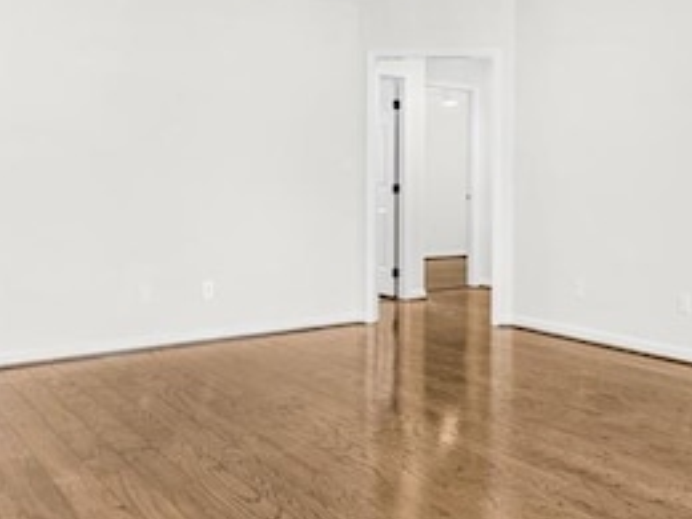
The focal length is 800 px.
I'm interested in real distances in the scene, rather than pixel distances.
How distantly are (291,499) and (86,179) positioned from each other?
3204 millimetres

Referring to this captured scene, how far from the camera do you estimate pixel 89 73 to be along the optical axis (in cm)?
549

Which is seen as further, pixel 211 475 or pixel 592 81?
pixel 592 81

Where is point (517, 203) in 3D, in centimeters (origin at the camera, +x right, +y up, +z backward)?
(128, 41, -583)

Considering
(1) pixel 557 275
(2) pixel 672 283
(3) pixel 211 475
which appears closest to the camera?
(3) pixel 211 475

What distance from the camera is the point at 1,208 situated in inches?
210

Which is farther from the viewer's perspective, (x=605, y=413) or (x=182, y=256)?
(x=182, y=256)

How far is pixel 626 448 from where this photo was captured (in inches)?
127

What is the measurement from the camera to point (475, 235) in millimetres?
8373

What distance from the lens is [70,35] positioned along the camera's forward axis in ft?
17.8

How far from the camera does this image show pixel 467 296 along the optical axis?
7.72 metres

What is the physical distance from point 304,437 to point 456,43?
11.4 ft

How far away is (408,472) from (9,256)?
323cm

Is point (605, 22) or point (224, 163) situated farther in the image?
point (224, 163)

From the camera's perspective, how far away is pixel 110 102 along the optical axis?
557cm

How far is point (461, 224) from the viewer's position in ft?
35.0

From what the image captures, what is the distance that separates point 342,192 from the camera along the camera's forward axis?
21.0 ft

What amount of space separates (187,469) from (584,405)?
5.88ft

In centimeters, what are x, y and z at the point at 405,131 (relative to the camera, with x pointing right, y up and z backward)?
(59, 121, -758)

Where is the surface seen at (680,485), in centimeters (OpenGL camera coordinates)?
(121, -83, -279)

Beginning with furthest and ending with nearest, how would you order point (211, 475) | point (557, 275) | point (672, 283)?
point (557, 275)
point (672, 283)
point (211, 475)

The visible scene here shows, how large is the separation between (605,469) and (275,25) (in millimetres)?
4225

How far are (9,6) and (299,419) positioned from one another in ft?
10.2
